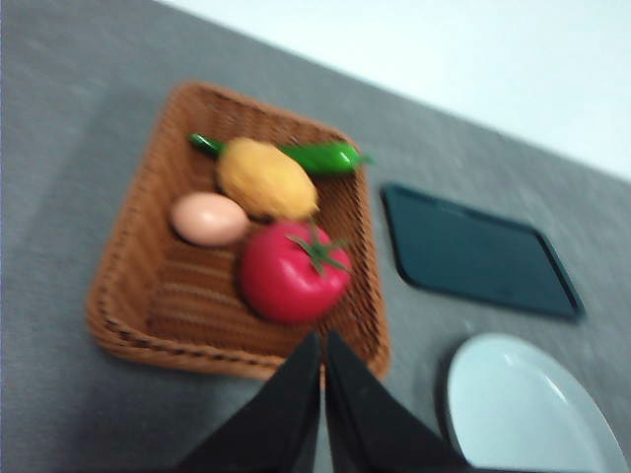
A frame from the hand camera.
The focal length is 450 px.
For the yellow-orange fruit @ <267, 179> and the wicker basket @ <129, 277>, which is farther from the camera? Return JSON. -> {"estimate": "yellow-orange fruit"}
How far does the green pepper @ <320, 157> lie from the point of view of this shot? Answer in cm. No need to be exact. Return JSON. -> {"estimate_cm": 43}
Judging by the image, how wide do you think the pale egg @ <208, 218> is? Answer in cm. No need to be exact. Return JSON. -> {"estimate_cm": 4}
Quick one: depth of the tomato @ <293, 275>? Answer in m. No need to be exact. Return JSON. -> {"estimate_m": 0.31}
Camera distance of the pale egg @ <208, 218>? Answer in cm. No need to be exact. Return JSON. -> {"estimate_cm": 34}
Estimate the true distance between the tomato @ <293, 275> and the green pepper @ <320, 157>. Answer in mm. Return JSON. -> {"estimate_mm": 166}
